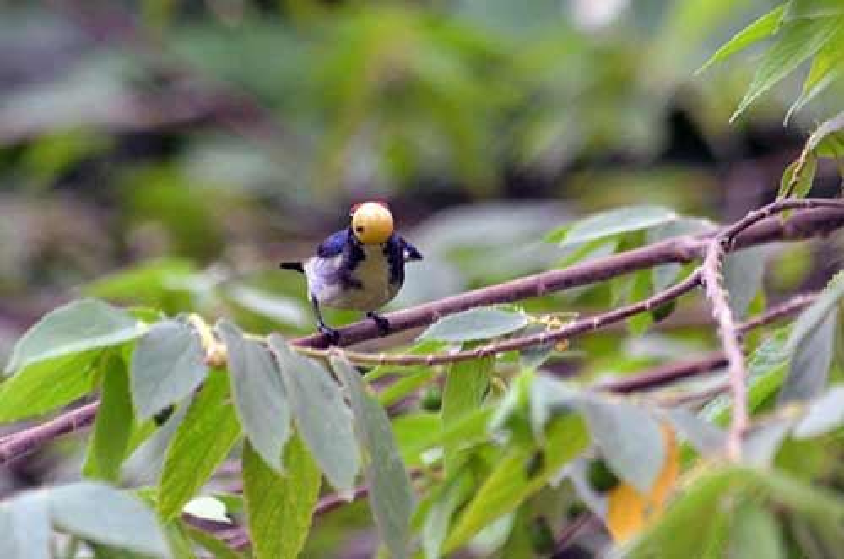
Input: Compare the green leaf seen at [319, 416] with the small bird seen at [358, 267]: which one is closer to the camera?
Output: the green leaf
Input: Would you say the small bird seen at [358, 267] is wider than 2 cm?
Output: yes
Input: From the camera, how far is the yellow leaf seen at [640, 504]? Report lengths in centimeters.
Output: 79.7 cm
